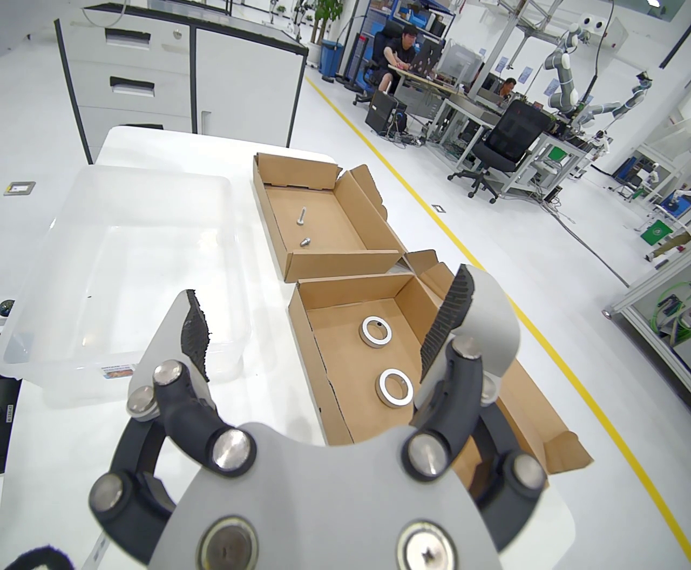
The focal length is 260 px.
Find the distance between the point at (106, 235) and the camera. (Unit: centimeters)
Approx. 39.3 centimeters
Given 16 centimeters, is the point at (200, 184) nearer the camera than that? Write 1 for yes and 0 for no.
0
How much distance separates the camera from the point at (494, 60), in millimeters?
Approx. 3614 millimeters
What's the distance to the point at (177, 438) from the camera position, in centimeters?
Approx. 6.3 centimeters
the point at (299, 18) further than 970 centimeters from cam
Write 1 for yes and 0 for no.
0
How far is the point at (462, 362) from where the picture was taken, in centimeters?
Approx. 7.6 centimeters
